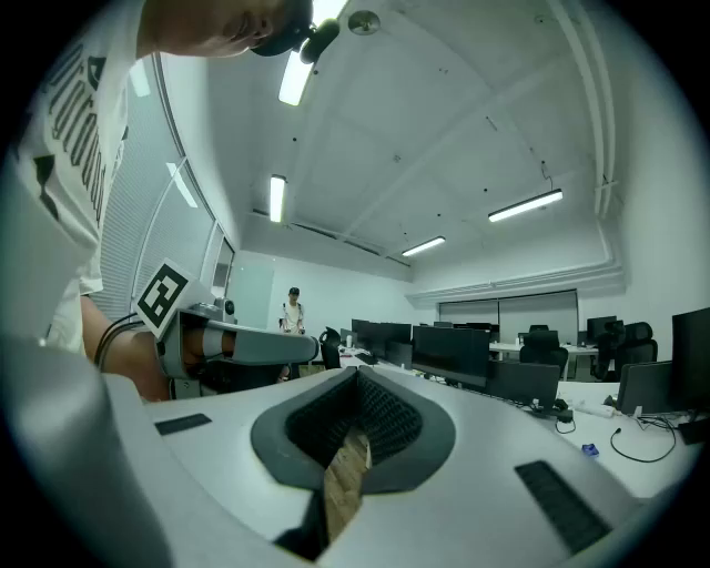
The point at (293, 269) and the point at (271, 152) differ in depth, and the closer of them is the point at (271, 152).
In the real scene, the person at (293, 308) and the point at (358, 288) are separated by 2.35 m, point to point.
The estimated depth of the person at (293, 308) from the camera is 2.48 m.
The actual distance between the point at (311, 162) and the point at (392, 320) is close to 4.37 m.
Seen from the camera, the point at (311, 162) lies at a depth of 2.36 m.
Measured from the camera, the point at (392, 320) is 4.89 m away.
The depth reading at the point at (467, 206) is 2.78 m.
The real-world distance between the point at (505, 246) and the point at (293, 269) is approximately 4.91 m.
